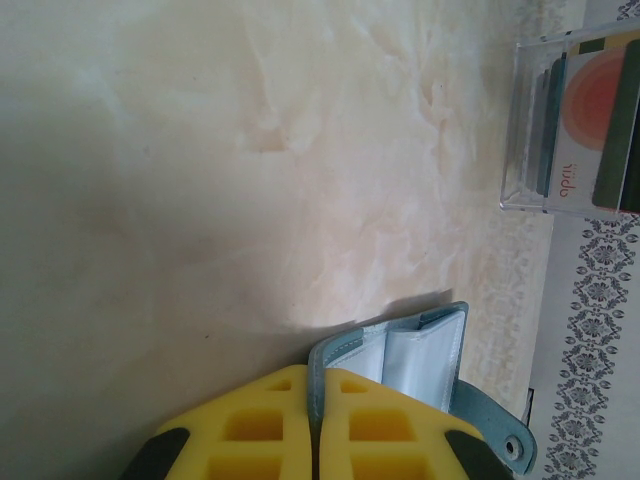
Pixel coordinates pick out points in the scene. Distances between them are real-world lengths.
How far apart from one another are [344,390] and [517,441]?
0.426ft

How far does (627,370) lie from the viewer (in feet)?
1.967

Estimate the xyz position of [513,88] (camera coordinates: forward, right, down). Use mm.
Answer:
(252, 130, -100)

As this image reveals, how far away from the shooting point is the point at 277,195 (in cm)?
8.5

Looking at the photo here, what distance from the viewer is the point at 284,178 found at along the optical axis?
0.283 ft

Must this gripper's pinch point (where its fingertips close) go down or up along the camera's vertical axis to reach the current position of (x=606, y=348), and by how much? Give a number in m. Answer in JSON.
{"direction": "down", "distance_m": 0.131}

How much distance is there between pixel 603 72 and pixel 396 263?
0.185 metres

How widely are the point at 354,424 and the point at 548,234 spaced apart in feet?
1.825

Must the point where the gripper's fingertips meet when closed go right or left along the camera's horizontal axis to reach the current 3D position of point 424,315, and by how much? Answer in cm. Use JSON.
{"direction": "right", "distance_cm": 4.5}

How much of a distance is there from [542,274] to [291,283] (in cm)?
54.4

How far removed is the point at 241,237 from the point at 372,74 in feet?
0.210

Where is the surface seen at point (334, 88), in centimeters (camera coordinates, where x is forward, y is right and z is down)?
(9.6, 0.5, -3.8)

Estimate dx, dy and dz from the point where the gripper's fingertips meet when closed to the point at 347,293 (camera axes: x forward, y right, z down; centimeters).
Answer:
(2.1, 0.9, -2.0)

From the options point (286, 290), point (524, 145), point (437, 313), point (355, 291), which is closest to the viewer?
point (286, 290)

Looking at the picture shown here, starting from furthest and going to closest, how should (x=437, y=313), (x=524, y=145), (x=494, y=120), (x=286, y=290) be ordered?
(x=524, y=145) → (x=494, y=120) → (x=437, y=313) → (x=286, y=290)

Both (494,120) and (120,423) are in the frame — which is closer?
(120,423)

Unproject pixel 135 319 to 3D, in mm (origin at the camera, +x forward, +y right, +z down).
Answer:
(62, -28, 12)

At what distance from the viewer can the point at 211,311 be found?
75 mm

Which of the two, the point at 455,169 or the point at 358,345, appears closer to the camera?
the point at 358,345

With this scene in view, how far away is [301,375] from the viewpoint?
85 millimetres

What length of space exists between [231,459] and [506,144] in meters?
0.263

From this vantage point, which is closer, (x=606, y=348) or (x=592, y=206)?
(x=592, y=206)

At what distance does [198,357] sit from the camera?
0.074 meters

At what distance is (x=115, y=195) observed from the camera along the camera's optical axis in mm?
57

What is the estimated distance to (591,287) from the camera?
24.21 inches

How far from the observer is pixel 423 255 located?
161 mm

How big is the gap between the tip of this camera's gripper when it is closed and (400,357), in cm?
5.5
